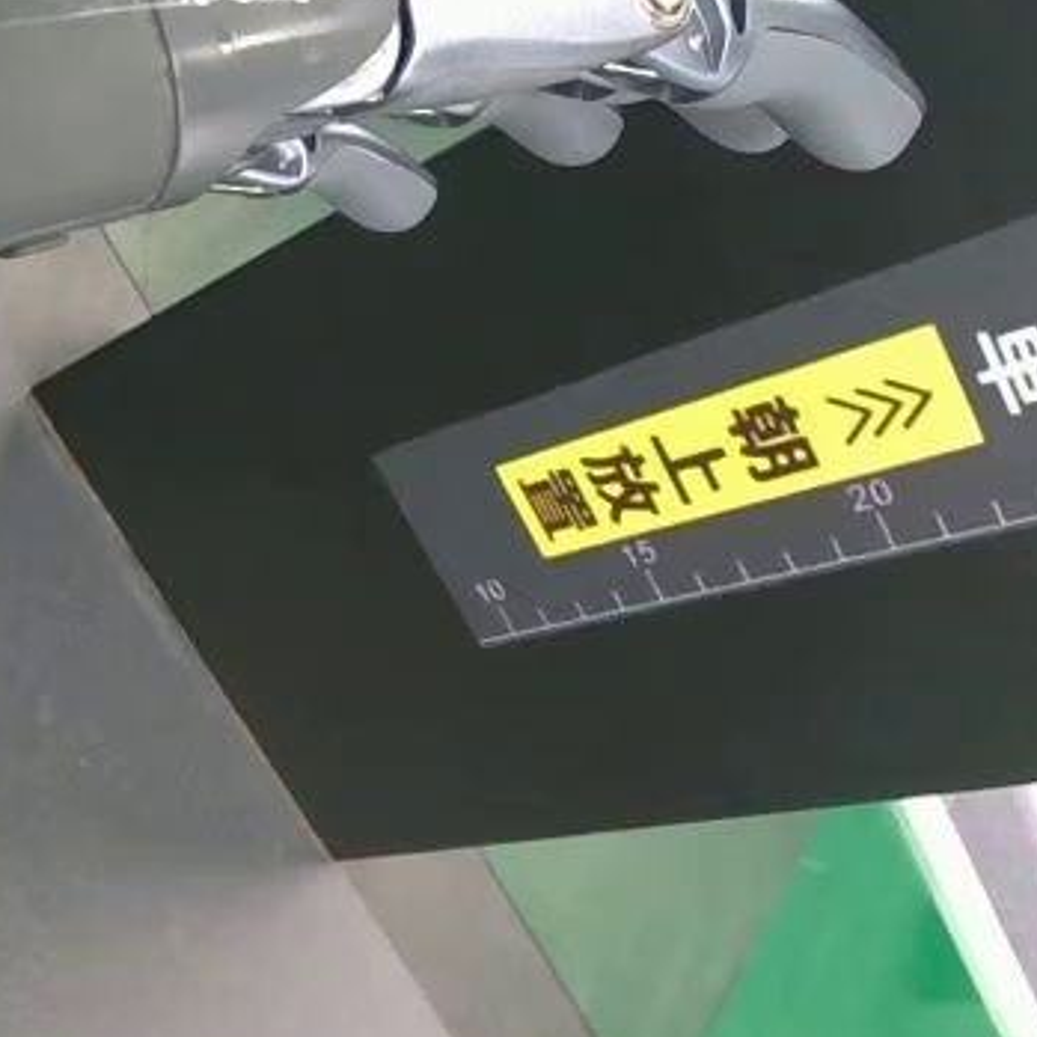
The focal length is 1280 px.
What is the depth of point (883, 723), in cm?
20.8
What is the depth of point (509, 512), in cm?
22.7
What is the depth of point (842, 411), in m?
0.19
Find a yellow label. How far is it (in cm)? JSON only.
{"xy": [866, 411], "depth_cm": 18.6}
